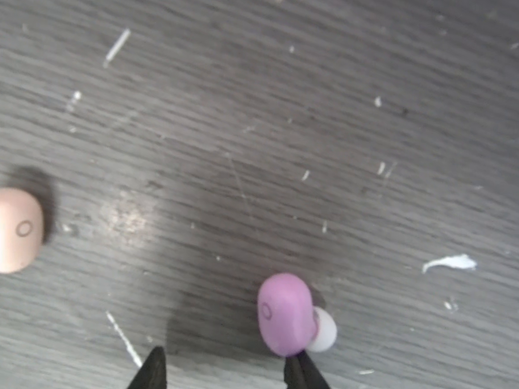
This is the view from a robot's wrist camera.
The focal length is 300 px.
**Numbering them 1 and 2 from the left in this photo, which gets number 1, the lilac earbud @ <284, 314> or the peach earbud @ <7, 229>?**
The peach earbud

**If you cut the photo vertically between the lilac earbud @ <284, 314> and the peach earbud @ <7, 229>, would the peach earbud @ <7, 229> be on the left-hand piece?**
Yes

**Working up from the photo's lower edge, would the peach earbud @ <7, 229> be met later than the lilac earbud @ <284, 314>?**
Yes

